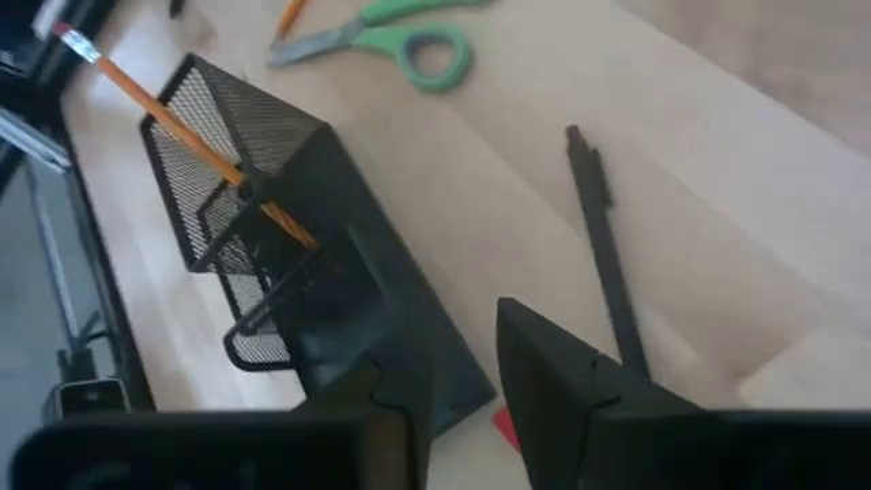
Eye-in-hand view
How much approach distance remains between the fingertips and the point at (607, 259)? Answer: Estimated 0.086 metres.
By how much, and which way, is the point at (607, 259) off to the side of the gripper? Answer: Best guess: 0.066 metres right.
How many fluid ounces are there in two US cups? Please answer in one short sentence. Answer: There are 16 US fluid ounces in two US cups.
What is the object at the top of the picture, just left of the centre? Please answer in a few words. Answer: A pair of scissors
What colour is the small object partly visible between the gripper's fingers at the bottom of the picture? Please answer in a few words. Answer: Bright red
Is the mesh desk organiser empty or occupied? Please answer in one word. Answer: Occupied
